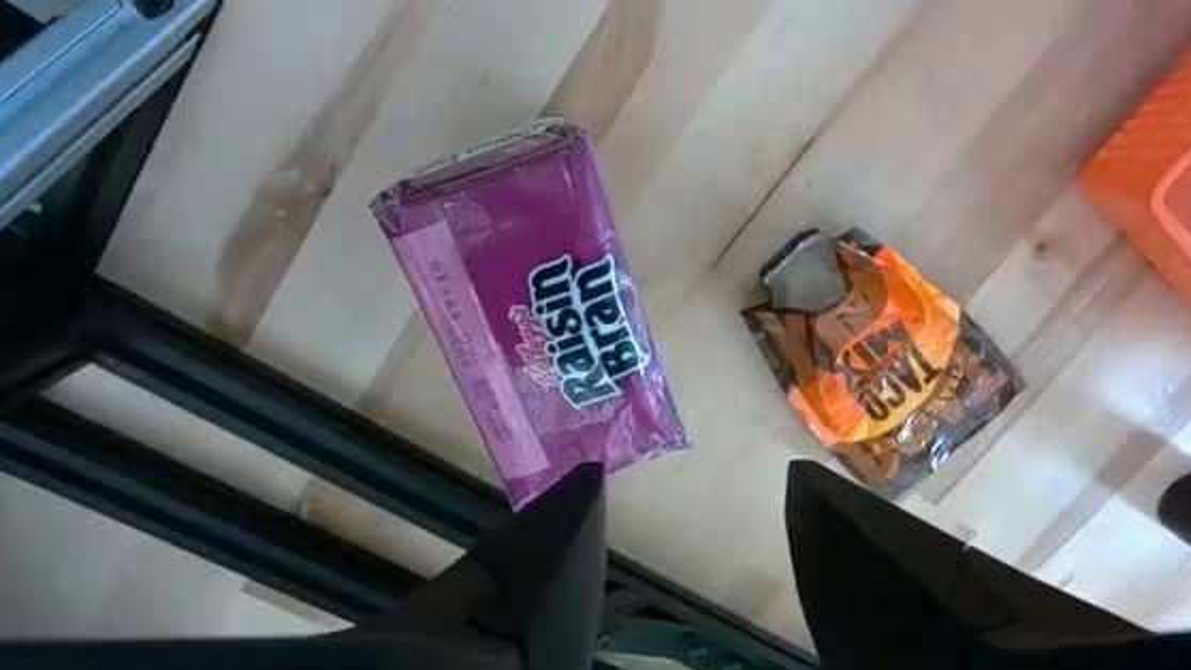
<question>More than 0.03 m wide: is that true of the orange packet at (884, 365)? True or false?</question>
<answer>True</answer>
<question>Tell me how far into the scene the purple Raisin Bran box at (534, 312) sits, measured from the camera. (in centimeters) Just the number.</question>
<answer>13.2</answer>
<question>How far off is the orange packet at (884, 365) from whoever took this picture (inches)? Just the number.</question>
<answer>10.9</answer>
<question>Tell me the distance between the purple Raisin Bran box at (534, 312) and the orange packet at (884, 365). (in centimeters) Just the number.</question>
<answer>18.6</answer>
